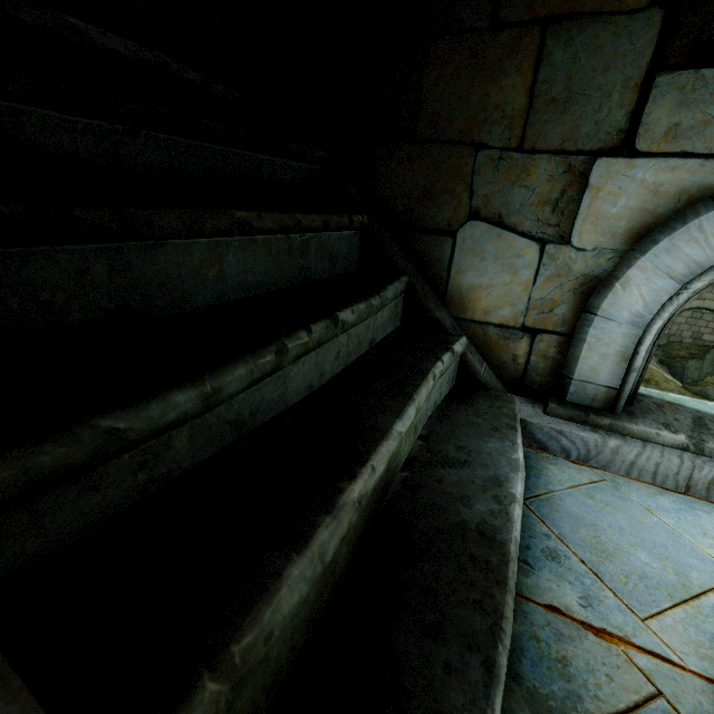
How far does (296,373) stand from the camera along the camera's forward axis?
1058mm

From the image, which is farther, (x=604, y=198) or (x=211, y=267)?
(x=604, y=198)

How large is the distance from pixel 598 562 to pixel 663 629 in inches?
8.7

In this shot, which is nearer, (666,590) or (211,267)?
(211,267)

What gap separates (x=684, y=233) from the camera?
1.56m

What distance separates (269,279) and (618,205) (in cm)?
164

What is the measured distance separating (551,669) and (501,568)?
326 mm

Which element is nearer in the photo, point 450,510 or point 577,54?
point 450,510

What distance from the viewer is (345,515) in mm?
691

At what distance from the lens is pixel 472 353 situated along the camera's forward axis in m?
2.03

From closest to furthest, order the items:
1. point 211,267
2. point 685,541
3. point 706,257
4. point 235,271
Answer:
point 211,267 < point 235,271 < point 685,541 < point 706,257

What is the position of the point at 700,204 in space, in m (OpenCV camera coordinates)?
(1.48, -0.66, 1.54)

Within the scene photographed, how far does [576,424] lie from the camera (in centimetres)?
183

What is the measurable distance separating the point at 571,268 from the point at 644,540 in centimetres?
124

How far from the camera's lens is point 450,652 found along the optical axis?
2.35 feet

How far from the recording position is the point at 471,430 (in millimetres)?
1512

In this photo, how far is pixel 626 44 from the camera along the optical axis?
4.90 ft

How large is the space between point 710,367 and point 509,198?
91.9 feet

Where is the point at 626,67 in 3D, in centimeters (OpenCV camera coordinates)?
(114, -123, 152)

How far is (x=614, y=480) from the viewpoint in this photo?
5.49 ft

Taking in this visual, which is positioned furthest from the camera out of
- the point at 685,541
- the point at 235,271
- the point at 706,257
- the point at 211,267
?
the point at 706,257

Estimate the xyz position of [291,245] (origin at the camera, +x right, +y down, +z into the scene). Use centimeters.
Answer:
(-25, -43, 138)

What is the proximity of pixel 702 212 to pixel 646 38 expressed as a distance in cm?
75
